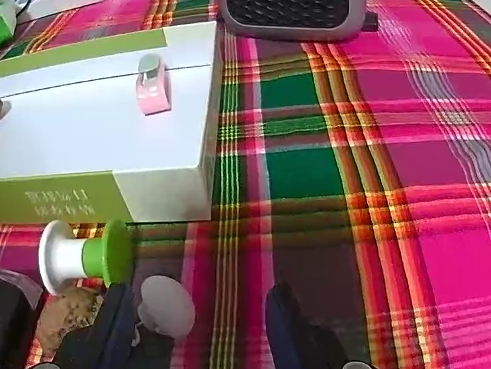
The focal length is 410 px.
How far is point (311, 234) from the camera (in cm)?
17.7
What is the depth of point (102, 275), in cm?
15.4
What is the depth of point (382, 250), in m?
0.163
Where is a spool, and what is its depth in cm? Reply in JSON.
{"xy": [87, 256], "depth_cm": 15.7}
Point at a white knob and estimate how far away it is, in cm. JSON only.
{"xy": [167, 311], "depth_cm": 14.1}
